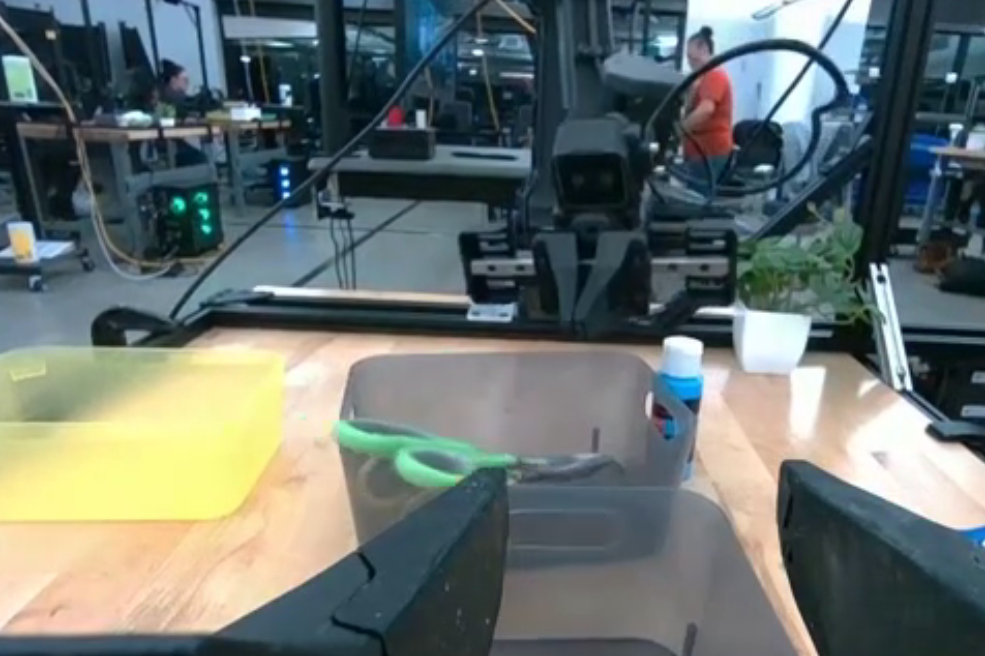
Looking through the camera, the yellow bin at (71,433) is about 0.352 m away.
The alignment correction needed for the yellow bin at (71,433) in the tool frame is 0.279 m left and 0.096 m down.
